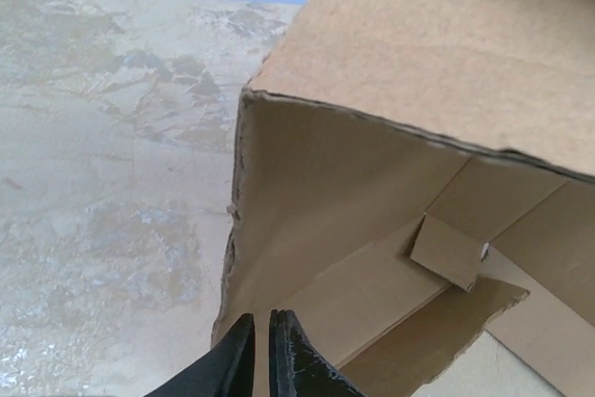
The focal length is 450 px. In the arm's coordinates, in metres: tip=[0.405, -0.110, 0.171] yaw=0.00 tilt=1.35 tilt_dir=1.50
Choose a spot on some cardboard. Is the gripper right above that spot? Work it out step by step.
Cardboard: pixel (474, 126)
Going straight down, the gripper lands at: (268, 318)
Offset right in the picture: about 0.003 m
Offset up in the picture: about -0.006 m (as if seen from straight overhead; perspective puts the point's pixel above the landing spot)
Picture right, in the arm's axes = (cos(yaw), sin(yaw)) = (cos(0.00), sin(0.00)) = (1.000, 0.000)
Picture up, in the arm's axes = (-sin(yaw), cos(yaw)) = (0.000, 1.000)
Move = offset right * picture right + offset up * picture up = 0.003 * (1.000, 0.000) + (-0.006) * (0.000, 1.000) = (0.003, -0.006) m
Goal = tip + move = (0.405, -0.110) + (0.003, -0.006) = (0.408, -0.116) m
Length of the move = sqrt(0.003^2 + (-0.006)^2) = 0.007 m
Lined up (within 0.02 m)? 0.007 < 0.02, so yes
